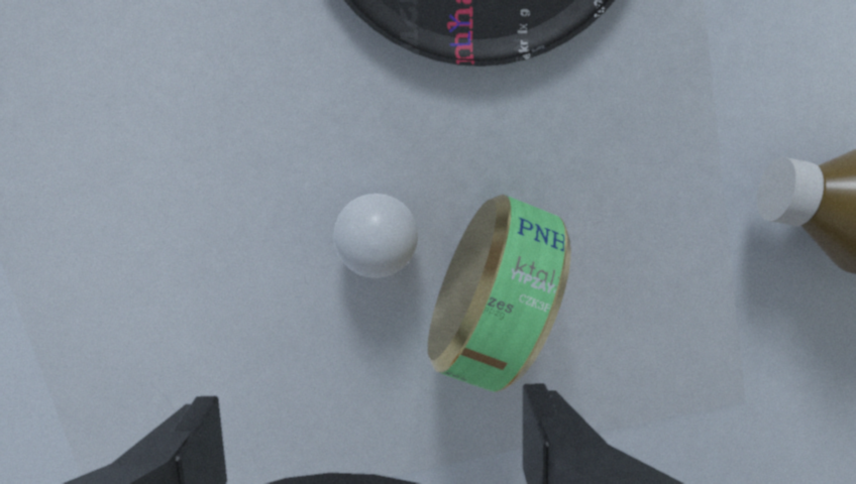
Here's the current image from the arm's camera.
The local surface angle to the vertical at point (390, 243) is 70 degrees.
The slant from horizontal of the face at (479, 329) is 8 degrees.
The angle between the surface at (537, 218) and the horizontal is 72 degrees.
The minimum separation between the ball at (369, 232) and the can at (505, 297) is 2.1 centimeters.
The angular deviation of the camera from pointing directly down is 14 degrees.
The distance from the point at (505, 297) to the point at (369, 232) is 7.2 centimeters.
